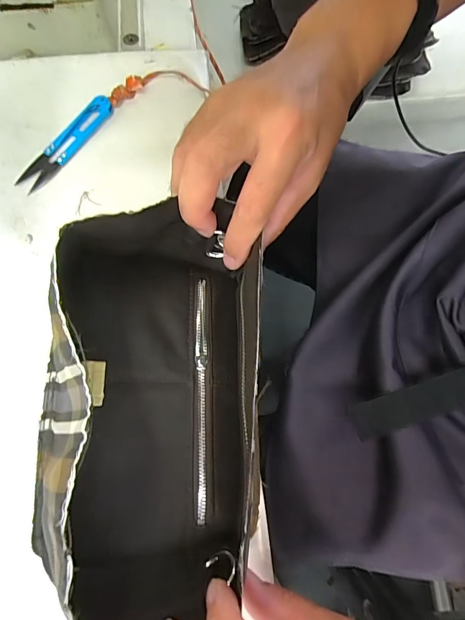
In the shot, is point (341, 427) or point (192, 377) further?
point (341, 427)

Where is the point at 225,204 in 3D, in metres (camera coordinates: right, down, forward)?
(-0.004, -0.067, 0.225)

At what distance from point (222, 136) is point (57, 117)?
20.8cm

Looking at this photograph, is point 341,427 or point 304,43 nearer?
point 304,43

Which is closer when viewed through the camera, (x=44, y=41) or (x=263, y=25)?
(x=44, y=41)

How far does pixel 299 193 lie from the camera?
0.754 feet

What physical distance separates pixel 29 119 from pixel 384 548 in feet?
1.57

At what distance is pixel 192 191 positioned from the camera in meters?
0.20

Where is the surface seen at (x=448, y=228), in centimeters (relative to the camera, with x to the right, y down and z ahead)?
(22.7, -8.5, 37.4)

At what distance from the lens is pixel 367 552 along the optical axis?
0.997 ft

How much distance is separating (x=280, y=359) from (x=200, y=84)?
0.82 meters

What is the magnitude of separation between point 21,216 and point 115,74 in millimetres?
151

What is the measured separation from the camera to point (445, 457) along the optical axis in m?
0.32

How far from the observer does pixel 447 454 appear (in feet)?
1.06

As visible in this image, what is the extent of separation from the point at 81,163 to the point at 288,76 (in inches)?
7.07

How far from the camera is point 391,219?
419 mm

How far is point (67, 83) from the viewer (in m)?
0.32

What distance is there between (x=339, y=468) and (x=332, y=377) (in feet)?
0.30

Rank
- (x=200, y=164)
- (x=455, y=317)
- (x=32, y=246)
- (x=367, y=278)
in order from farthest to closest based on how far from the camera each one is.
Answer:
(x=367, y=278) > (x=455, y=317) > (x=32, y=246) > (x=200, y=164)

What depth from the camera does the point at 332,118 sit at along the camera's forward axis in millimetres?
210

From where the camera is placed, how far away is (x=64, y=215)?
28.5 centimetres

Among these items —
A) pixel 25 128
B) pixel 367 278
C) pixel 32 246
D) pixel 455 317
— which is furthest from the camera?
pixel 367 278

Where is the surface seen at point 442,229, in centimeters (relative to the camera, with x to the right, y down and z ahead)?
(22.2, -8.5, 37.6)
